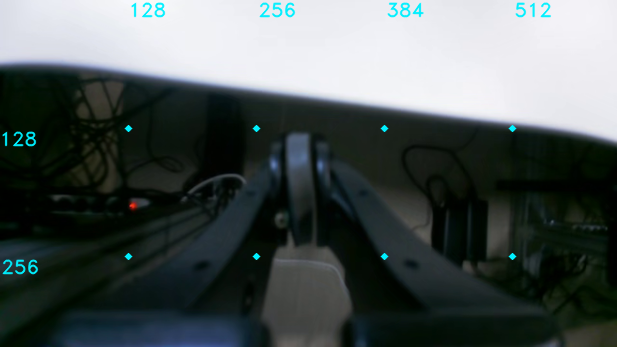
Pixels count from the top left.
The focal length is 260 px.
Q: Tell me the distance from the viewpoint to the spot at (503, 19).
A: Its depth is about 106 millimeters.
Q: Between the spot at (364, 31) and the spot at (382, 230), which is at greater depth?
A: Looks like the spot at (364, 31).
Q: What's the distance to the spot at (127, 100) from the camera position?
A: 625 millimeters.
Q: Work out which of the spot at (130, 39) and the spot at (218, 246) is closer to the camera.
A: The spot at (218, 246), it seems.
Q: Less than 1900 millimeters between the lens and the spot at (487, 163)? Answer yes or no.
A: yes
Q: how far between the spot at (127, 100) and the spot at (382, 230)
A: Around 741 millimeters.
